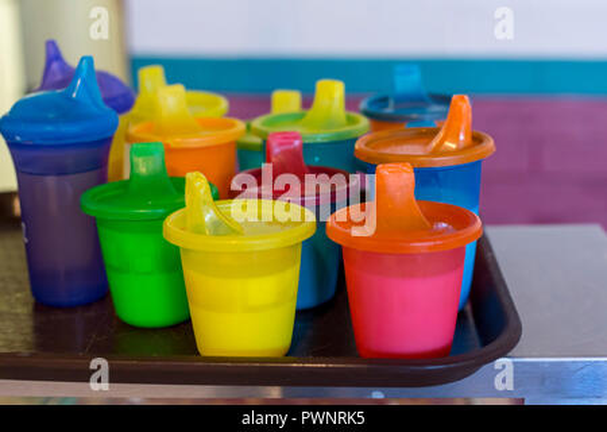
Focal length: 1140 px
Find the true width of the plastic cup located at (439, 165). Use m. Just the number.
0.071
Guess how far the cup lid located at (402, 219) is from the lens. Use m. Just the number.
0.592
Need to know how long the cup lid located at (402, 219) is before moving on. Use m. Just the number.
0.078
